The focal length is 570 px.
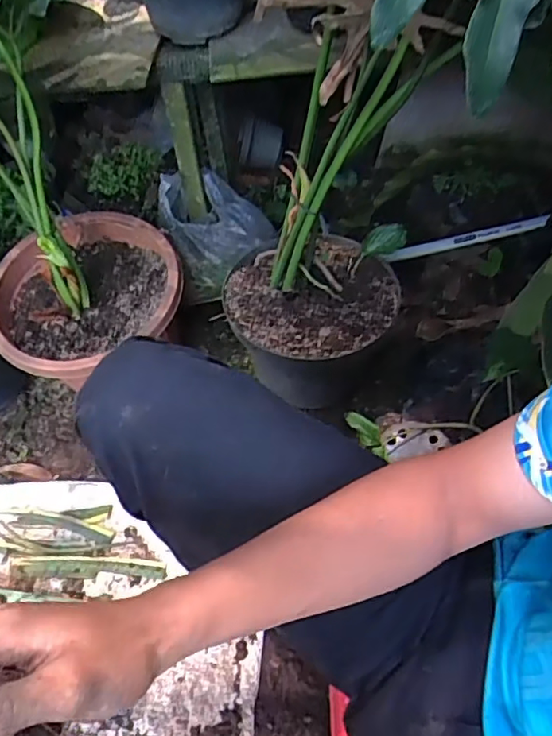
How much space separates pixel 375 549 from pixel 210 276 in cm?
72.9

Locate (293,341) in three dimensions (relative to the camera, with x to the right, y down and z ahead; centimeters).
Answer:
(2.5, -3.9, 84.2)

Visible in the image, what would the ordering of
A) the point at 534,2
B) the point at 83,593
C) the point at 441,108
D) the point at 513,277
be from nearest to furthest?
the point at 534,2 < the point at 83,593 < the point at 513,277 < the point at 441,108

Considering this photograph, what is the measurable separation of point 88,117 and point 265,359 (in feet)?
3.711

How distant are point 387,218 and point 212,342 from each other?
1.573ft

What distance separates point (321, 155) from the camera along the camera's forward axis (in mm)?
746

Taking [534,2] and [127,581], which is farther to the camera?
[127,581]

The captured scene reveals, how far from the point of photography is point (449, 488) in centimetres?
40.8

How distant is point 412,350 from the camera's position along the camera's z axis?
1.040m

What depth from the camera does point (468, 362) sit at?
100.5cm

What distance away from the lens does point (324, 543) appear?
36.6cm

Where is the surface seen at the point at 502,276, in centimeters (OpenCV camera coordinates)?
(42.5, -17.1, 107.4)

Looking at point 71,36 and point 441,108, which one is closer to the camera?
point 71,36

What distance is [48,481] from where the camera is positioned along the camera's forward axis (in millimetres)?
923

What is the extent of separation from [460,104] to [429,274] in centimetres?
37.4

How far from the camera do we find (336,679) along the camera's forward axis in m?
0.518

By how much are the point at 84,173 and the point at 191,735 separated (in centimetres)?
125.7

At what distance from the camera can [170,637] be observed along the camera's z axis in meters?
0.305

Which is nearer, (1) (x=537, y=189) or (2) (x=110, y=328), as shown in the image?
(2) (x=110, y=328)

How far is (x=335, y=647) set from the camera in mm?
507

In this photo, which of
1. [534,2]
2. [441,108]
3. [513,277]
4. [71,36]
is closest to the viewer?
[534,2]

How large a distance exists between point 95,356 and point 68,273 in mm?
127

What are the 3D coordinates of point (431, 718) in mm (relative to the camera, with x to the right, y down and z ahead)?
(112, 252, 410)
